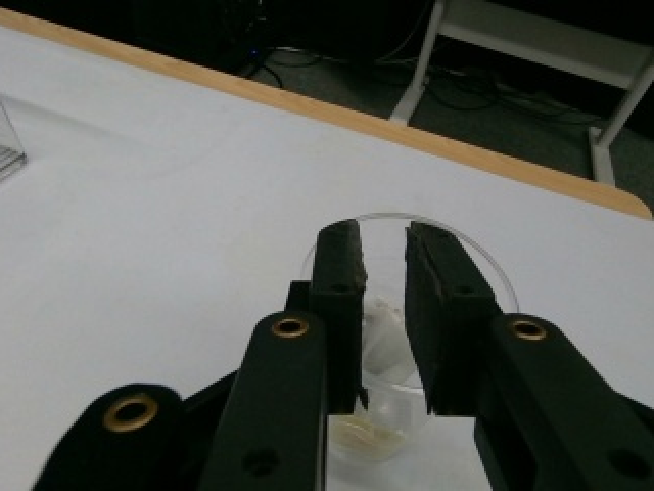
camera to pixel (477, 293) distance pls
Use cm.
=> That's 7.7 centimeters.
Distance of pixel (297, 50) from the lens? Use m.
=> Estimated at 1.933 meters.
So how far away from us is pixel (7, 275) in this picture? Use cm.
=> Roughly 24.1 centimeters from the viewpoint.
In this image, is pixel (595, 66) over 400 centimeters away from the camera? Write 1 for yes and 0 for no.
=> 0
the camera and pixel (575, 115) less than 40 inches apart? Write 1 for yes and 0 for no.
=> 0
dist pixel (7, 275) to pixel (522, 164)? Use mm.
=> The distance is about 390 millimeters.
